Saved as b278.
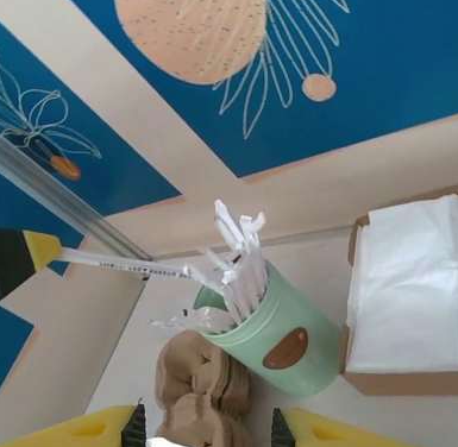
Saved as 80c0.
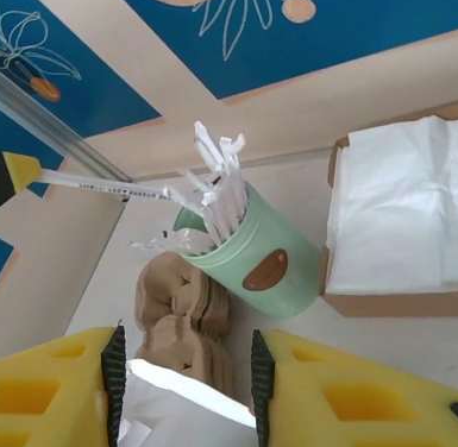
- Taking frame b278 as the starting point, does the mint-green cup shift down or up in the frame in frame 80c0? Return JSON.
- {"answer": "up"}
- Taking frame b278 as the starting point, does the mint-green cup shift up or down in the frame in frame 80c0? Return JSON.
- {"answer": "up"}
